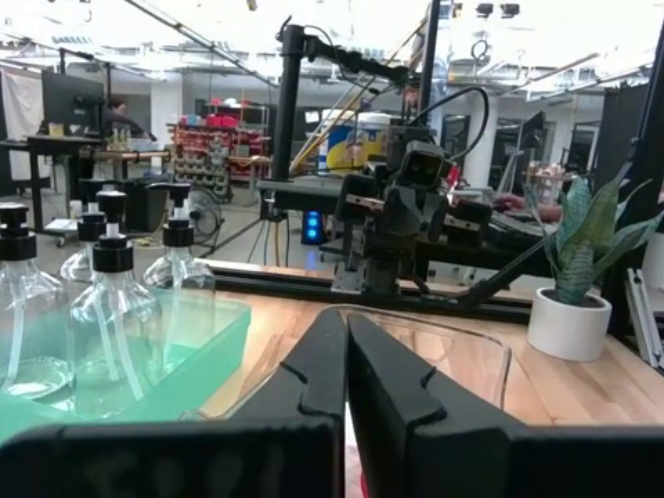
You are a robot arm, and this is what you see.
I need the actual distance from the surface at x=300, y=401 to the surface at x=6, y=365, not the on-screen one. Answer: 444 mm.
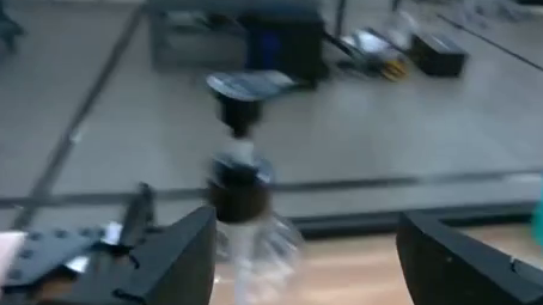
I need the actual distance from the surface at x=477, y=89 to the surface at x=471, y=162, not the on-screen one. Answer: 1118 mm.
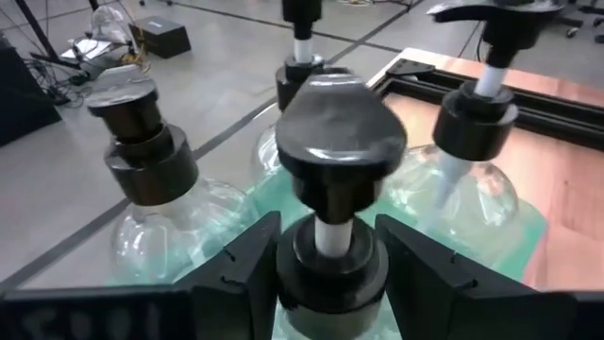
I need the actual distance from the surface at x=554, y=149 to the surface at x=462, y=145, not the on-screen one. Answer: 373 mm.
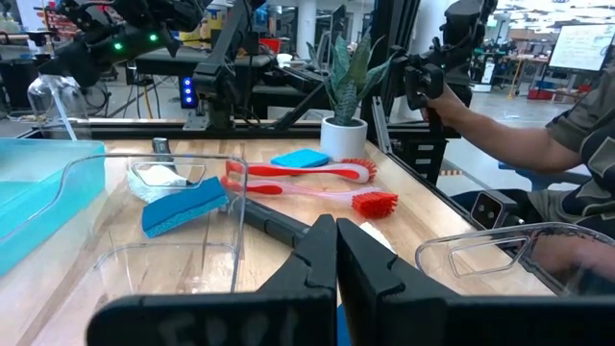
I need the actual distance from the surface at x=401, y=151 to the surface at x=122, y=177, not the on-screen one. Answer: 692 mm.
